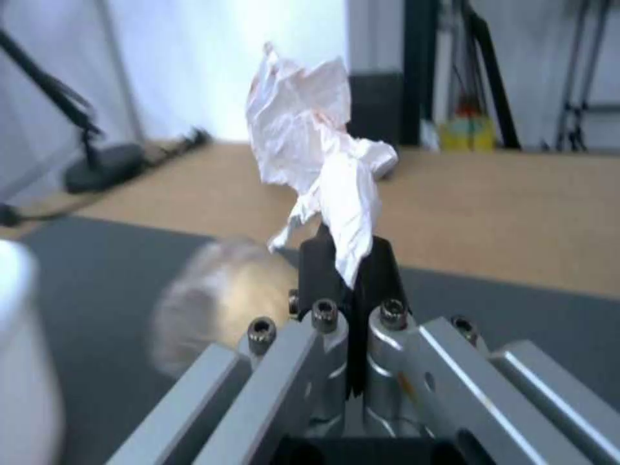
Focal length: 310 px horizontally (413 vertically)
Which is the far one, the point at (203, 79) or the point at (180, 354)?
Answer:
The point at (203, 79).
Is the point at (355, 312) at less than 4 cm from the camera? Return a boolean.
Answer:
False
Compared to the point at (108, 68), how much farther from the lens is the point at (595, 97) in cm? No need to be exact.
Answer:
153 cm.
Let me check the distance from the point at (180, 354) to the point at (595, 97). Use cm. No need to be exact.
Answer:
301 cm.
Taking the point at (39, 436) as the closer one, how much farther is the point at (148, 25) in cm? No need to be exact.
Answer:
47 cm.
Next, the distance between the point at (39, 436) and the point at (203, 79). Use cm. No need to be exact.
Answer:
57 cm.
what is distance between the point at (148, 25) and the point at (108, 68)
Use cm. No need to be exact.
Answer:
14 cm.
